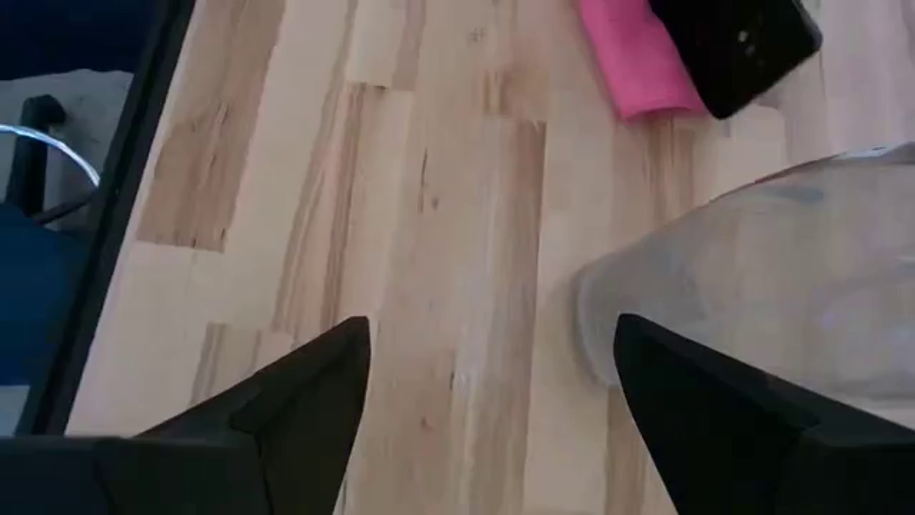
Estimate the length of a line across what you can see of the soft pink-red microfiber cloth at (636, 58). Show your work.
True span ≈ 5.4 cm
Edge pixels: (603, 75), (672, 41)
Span in the image = sqrt((672 - 603)^2 + (75 - 41)^2) = 77 px
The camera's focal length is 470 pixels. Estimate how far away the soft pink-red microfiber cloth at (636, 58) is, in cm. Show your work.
Distance = focal length * true span / span in the image = 470 * 5.4 / 77 = 33.0 cm
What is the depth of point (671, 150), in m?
0.31
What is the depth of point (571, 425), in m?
0.26
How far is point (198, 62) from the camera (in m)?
0.28
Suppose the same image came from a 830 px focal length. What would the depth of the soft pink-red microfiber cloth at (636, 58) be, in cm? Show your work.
Distance = focal length * true span / span in the image = 830 * 5.4 / 77 = 58.2 cm
